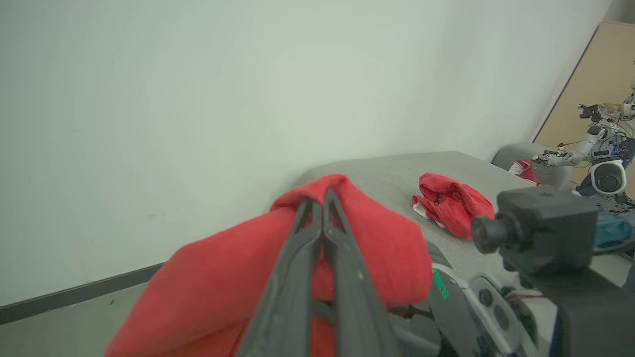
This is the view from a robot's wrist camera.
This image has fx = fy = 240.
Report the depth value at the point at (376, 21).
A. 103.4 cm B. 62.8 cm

B

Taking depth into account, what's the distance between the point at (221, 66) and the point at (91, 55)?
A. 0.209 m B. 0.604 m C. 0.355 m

A

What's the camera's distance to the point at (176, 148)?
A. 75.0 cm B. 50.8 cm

B

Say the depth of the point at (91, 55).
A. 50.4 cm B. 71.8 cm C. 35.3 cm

C

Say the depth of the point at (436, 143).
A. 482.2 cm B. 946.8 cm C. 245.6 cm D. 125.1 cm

D

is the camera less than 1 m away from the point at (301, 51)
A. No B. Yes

B

